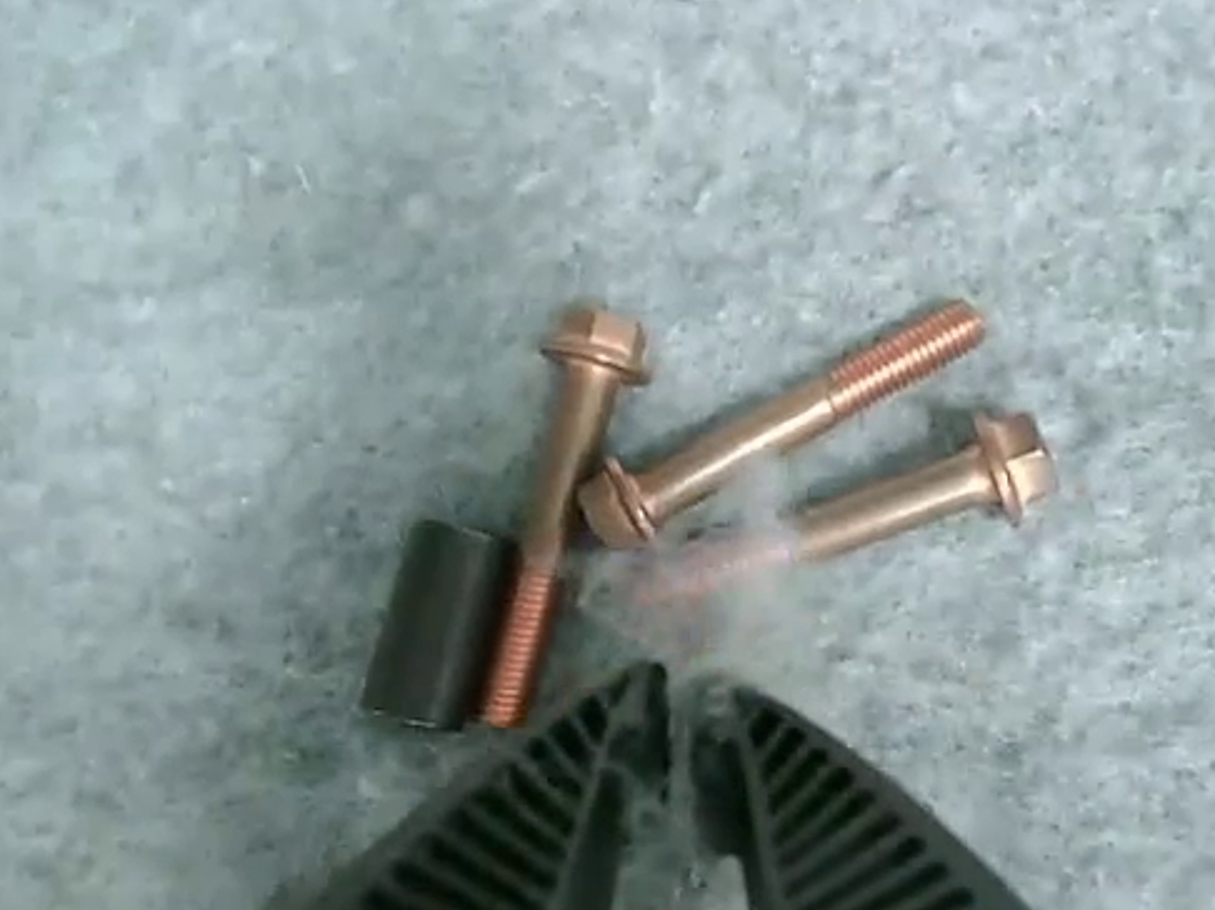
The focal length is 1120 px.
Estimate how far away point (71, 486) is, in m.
0.223
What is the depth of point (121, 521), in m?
0.219
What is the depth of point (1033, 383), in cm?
19.6
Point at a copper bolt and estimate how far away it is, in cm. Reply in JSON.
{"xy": [631, 506], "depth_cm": 19.3}
